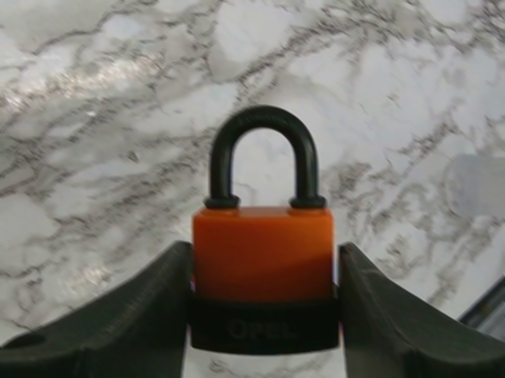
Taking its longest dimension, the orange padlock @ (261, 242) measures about 7.2 cm.
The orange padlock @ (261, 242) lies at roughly 13.2 cm from the camera.
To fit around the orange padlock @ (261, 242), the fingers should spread 4.1 cm.
